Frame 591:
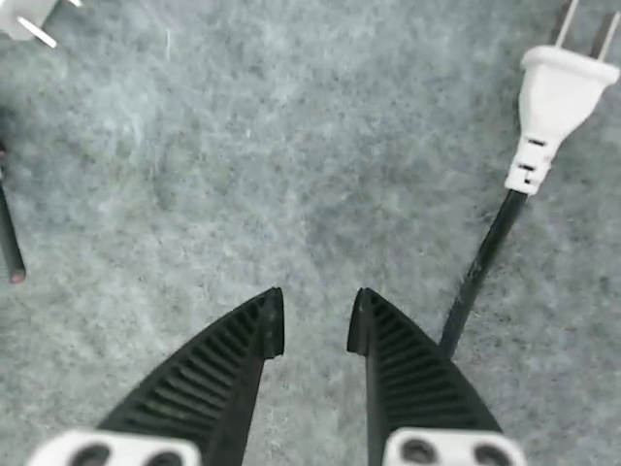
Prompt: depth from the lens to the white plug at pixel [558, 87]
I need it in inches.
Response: about 4.9 inches

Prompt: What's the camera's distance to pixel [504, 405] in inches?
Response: about 6.2 inches

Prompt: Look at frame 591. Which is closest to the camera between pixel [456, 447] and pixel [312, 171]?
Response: pixel [456, 447]

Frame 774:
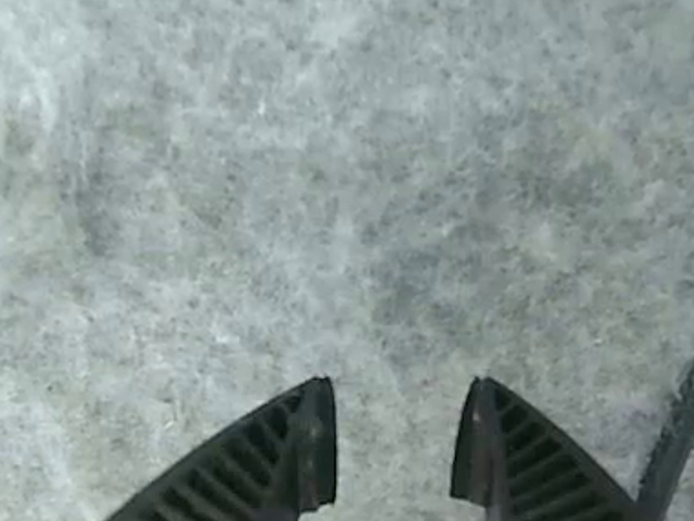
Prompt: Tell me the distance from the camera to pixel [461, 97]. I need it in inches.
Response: about 5.3 inches

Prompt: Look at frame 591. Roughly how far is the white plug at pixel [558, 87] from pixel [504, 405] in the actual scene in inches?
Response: about 4.3 inches

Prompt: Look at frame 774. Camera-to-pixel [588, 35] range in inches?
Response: about 5.2 inches

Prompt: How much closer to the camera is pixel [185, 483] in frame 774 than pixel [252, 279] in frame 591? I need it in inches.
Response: 2.0 inches

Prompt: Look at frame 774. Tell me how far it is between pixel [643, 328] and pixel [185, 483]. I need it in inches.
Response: about 3.3 inches

